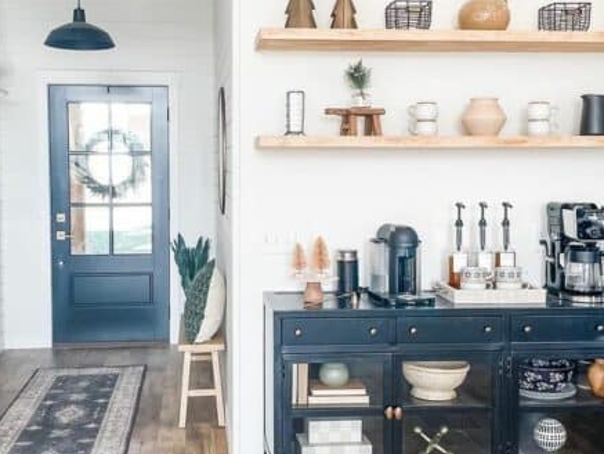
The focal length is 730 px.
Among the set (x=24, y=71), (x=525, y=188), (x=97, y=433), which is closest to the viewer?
(x=525, y=188)

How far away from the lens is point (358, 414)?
9.30 feet

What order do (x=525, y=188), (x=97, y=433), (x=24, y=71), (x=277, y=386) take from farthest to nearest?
1. (x=24, y=71)
2. (x=97, y=433)
3. (x=525, y=188)
4. (x=277, y=386)

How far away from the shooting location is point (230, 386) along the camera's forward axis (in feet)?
11.3

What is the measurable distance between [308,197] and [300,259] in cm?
29

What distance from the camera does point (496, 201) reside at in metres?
3.32

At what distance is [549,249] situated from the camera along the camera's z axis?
3276 mm

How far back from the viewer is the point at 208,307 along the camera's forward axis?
399cm

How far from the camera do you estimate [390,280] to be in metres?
3.03

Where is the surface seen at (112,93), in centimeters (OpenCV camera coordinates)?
(-152, -107, 580)

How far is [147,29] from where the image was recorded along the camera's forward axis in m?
5.80

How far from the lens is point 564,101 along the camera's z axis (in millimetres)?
3341

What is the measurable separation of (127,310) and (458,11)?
3.76 metres

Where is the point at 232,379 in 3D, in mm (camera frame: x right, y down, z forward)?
(-310, 680, 3262)

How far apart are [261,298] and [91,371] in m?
2.47

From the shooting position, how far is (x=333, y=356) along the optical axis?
2.79 m

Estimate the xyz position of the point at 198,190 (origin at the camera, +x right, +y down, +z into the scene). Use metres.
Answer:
(-0.85, -0.30, 5.93)

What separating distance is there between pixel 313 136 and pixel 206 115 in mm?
2975

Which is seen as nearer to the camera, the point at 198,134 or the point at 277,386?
the point at 277,386

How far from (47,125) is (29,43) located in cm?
65

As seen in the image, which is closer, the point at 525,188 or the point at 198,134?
the point at 525,188

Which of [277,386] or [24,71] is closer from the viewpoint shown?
[277,386]

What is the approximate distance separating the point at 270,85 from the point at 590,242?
58.1 inches
